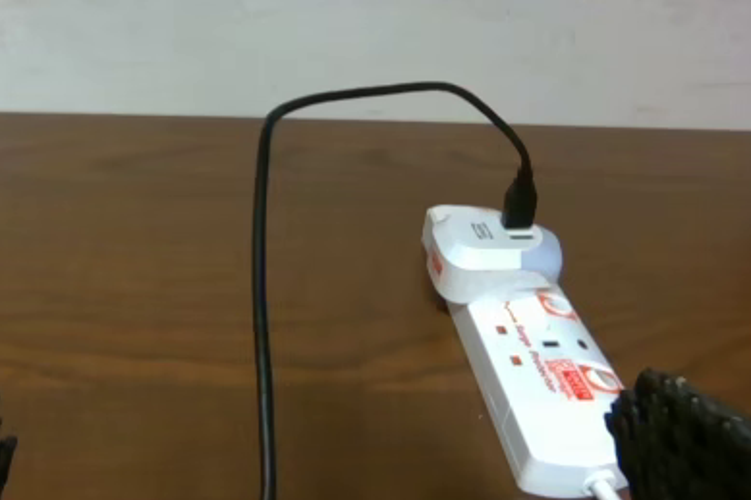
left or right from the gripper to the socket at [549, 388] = right
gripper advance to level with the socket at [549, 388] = 0.161 m
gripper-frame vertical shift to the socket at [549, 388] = down: 0.126 m
